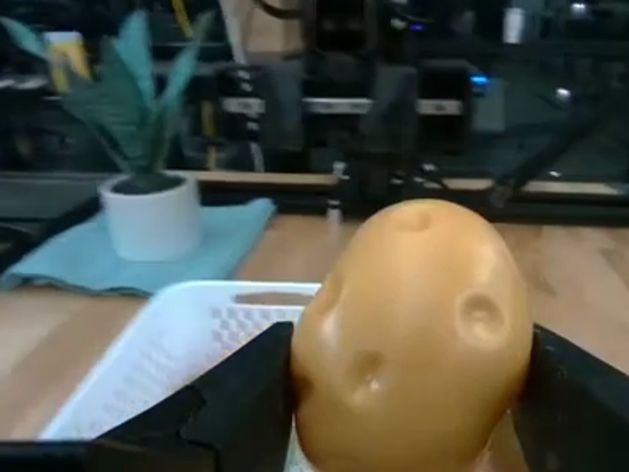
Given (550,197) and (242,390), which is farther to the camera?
(550,197)

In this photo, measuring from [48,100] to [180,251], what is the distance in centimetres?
165.3

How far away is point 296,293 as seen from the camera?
1.090 ft

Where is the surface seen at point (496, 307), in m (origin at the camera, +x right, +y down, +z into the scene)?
(0.030, 0.012, 0.082)

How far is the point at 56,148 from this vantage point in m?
3.714

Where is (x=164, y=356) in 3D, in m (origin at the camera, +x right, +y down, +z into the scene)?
(-0.092, 0.075, 0.321)

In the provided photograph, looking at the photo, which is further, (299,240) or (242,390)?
(299,240)

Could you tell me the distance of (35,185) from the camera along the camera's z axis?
3.419 metres

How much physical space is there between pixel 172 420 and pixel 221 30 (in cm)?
105.7

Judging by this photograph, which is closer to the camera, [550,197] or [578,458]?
[578,458]

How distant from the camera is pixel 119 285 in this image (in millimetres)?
493

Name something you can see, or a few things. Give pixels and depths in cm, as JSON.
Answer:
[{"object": "potato", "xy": [412, 345], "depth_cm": 8.0}]

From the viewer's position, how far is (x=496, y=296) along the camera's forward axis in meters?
0.083

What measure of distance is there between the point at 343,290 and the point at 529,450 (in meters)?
0.046

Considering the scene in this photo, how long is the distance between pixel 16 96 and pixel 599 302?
203.5 centimetres

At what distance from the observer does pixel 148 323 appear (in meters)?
0.306

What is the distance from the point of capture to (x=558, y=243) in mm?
571

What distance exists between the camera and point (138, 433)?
64 mm
